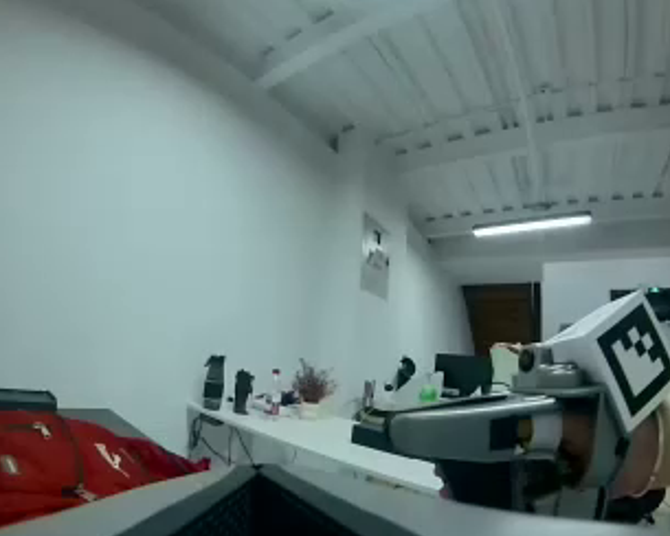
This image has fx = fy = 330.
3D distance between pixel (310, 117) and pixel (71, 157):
1.84 m
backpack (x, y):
(53, 464)
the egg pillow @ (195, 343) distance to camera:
not in frame
